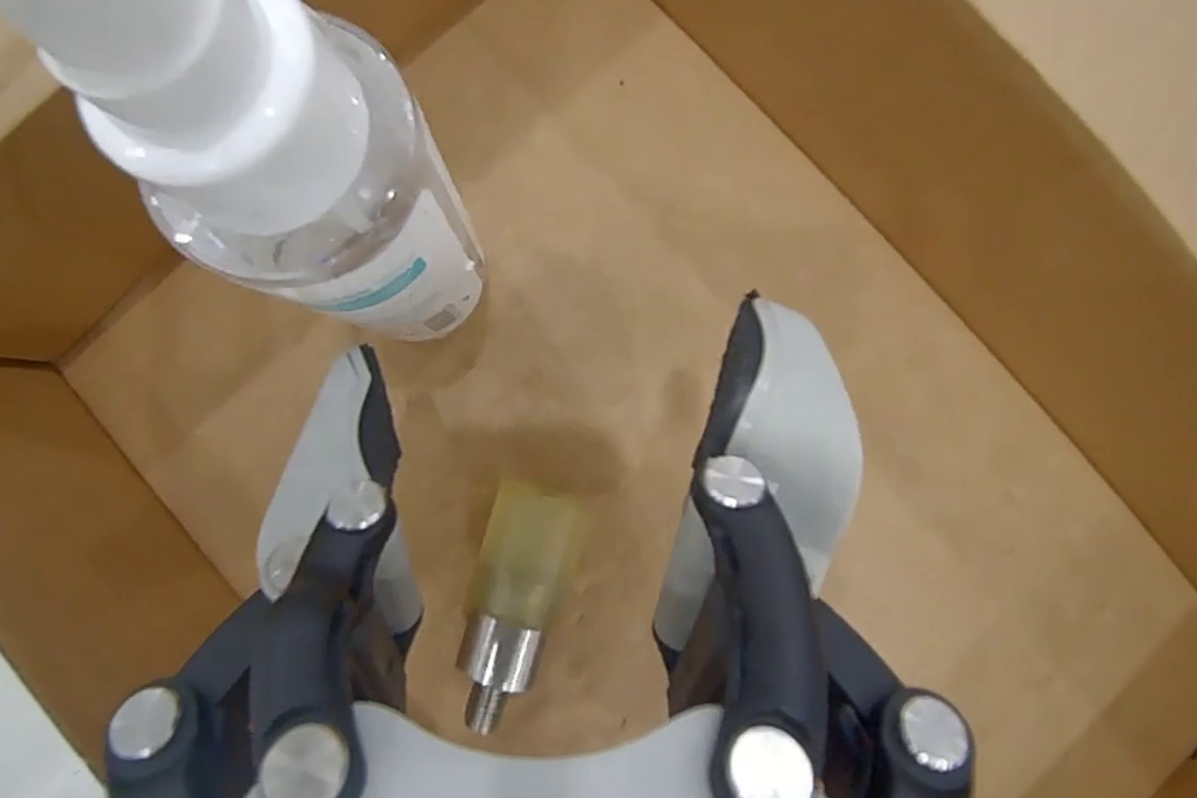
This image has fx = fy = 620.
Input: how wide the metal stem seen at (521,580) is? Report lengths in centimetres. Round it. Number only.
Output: 2
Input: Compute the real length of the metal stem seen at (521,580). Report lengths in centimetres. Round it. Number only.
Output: 6
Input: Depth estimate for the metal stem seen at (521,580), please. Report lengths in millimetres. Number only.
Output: 155
